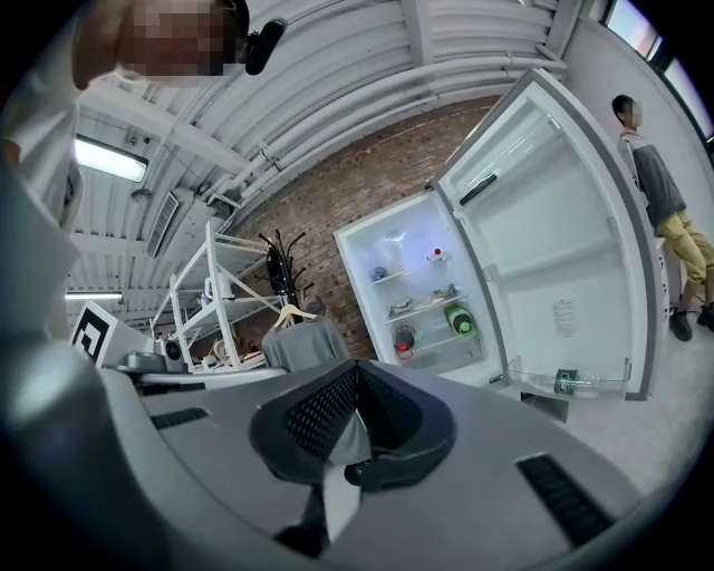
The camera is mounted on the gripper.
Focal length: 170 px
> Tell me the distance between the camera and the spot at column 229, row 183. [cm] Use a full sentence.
The z-distance from the camera to the spot at column 229, row 183 is 127.7cm.
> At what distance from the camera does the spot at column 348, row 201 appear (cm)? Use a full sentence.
The estimated depth of the spot at column 348, row 201 from the camera is 132.4cm.
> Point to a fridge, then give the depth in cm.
column 420, row 291, 101.6cm
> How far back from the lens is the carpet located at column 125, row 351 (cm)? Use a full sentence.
I'd need a view that shows the carpet, and this one doesn't.
